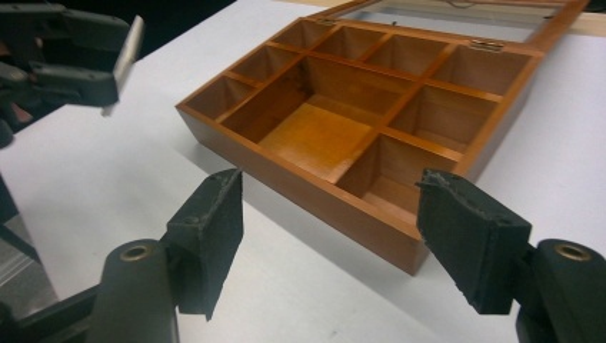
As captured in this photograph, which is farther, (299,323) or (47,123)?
(47,123)

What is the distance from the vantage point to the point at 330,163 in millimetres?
277

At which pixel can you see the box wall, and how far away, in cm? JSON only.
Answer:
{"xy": [300, 190], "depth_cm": 22.9}

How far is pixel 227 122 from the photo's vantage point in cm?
27.9

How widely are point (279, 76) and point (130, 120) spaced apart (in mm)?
232

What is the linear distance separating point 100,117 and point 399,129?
1.338ft

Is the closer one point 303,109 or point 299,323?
point 299,323

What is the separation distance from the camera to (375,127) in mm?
224

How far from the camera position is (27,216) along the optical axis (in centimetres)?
32.9

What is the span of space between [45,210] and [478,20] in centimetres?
53.7

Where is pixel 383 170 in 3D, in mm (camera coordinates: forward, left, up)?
(249, -65, 0)

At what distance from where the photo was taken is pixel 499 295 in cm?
7.2

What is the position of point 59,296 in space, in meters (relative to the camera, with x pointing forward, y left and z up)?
(0.255, 0.201, -0.104)

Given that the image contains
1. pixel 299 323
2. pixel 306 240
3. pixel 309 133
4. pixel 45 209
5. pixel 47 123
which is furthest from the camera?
pixel 47 123

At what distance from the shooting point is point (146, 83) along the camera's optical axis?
0.47 meters

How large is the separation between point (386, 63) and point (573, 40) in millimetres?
191

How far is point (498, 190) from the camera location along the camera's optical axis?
0.23m

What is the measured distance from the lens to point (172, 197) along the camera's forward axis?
299 millimetres
